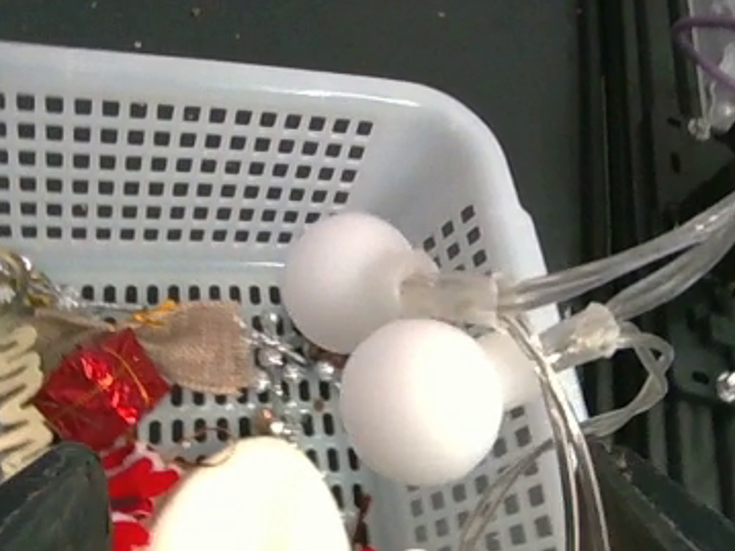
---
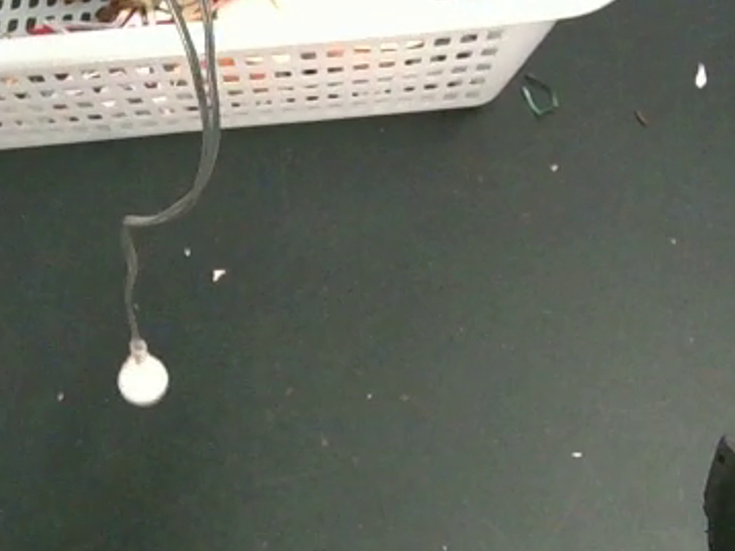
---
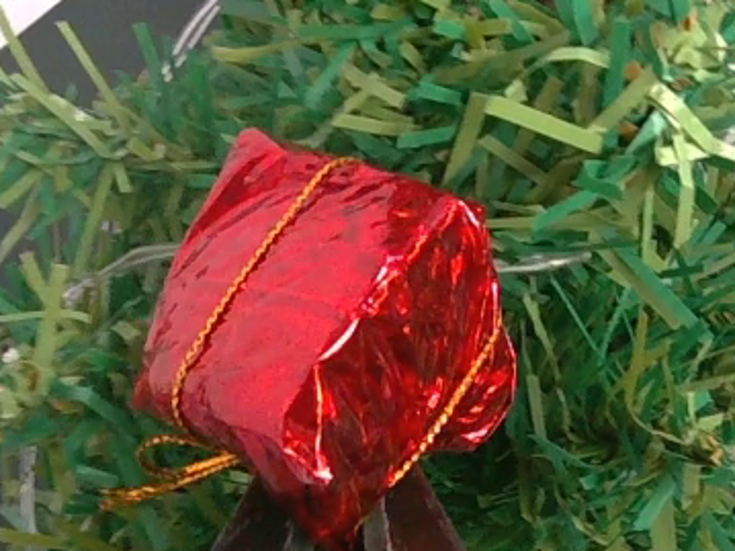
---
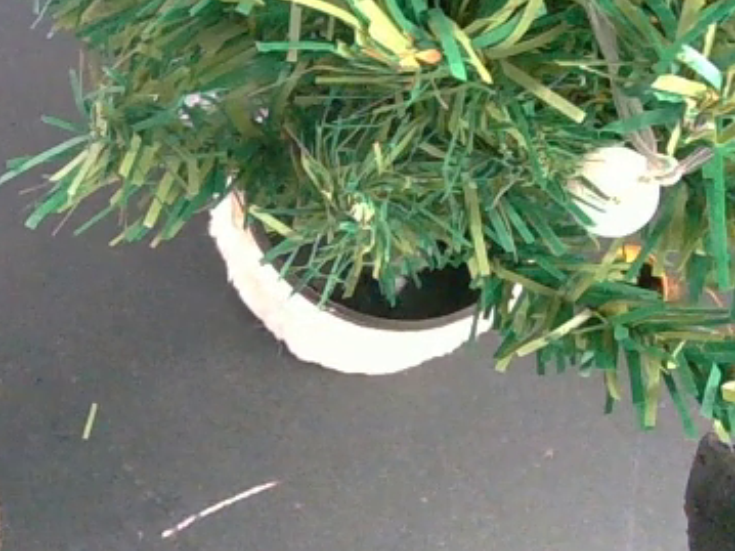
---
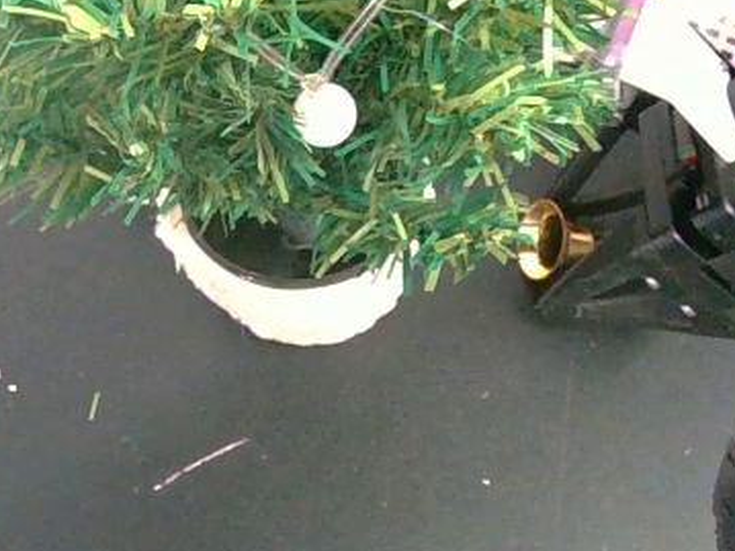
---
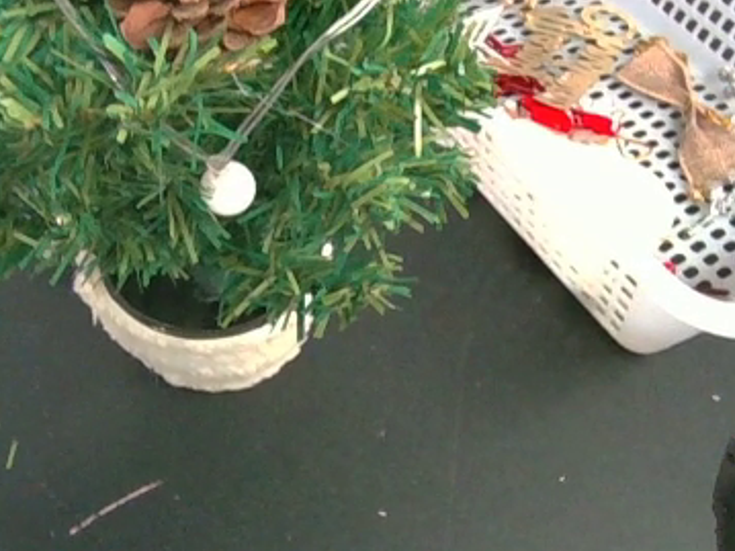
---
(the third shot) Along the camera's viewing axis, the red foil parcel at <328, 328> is 7.5 centimeters out.
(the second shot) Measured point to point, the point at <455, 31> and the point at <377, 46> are 3.4 centimeters apart.
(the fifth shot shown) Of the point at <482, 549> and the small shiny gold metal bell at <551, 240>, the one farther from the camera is the small shiny gold metal bell at <551, 240>.
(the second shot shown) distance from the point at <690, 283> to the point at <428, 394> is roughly 12.3 centimeters
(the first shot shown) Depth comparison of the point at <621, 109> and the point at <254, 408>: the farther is the point at <621, 109>.
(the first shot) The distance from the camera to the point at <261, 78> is 31.2 centimeters.
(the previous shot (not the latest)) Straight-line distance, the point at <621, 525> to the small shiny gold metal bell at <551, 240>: 12.2 centimeters.
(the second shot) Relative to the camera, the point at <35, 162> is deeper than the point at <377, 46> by 6.8 centimeters.
